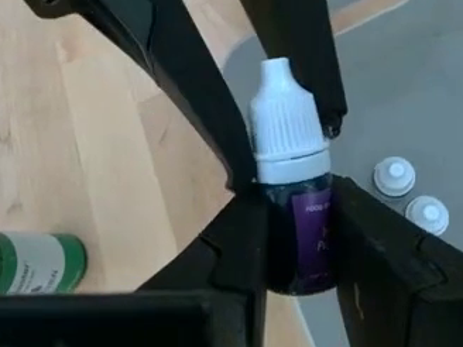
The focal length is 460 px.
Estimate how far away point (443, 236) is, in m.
0.219
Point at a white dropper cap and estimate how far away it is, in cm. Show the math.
Pixel: (394, 171)
Edge pixels: (374, 177), (414, 177)
Size in the image = 414 - 374 = 40 px
Physical size ≈ 1.9 cm
Distance from the camera = focal length · physical size / size in the image = 460 · 1.9 / 40 = 21.9 cm
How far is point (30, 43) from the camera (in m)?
0.322
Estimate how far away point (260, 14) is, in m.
0.110
